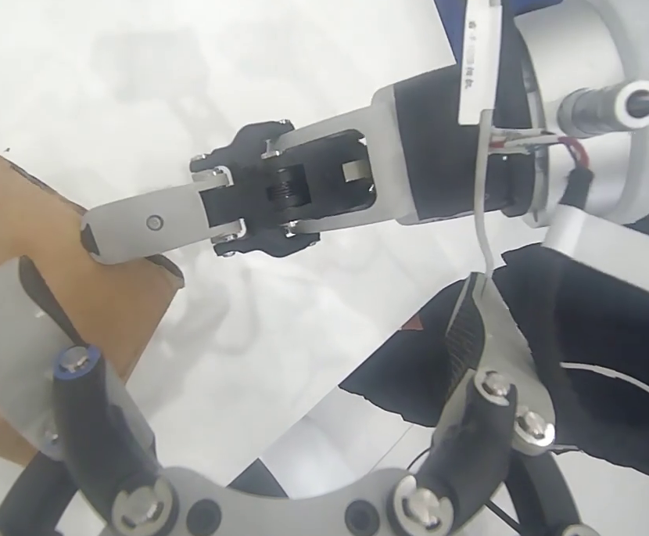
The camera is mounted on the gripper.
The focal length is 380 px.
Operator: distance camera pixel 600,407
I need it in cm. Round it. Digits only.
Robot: 52
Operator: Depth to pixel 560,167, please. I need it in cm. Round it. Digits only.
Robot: 12
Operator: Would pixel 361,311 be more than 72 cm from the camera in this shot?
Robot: no
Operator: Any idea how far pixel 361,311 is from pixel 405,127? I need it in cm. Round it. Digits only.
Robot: 21
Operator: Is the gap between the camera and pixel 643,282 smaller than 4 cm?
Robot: no
